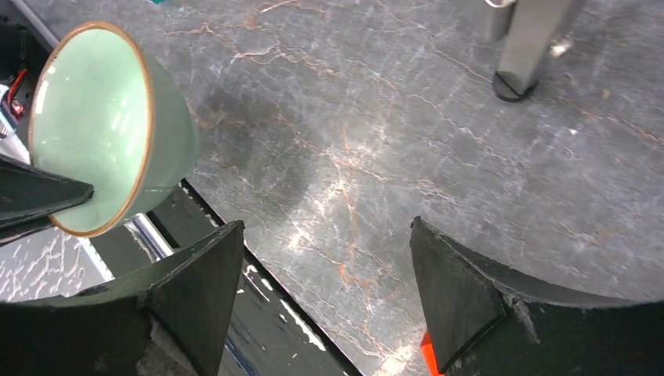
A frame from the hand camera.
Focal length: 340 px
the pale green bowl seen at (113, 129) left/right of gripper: Left
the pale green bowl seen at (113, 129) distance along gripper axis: 9.2 cm
